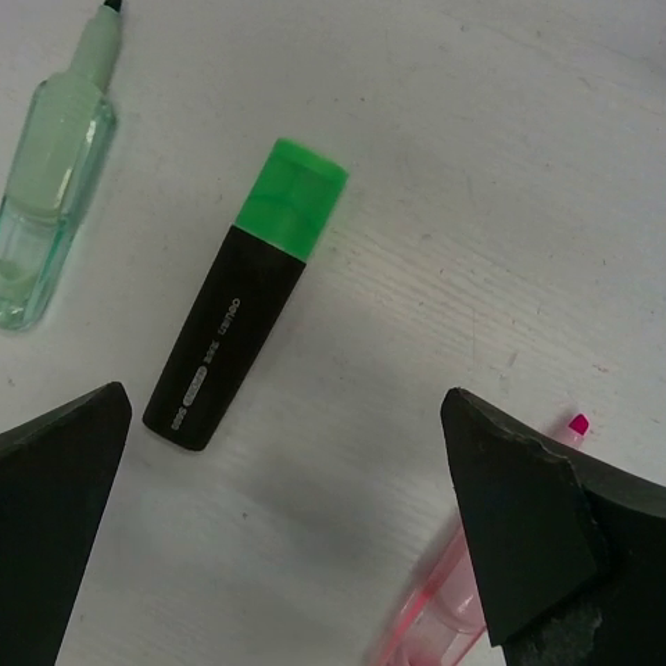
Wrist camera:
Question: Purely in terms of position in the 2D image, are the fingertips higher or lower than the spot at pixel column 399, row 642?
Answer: In the 2D image, the fingertips appear higher than the spot at pixel column 399, row 642.

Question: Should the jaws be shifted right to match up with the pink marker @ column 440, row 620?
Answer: Yes.

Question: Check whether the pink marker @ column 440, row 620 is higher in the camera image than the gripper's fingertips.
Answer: No.

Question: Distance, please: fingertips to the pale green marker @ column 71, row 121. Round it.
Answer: The gap is 12 centimeters.

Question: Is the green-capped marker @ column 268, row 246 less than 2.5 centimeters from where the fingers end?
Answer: No.

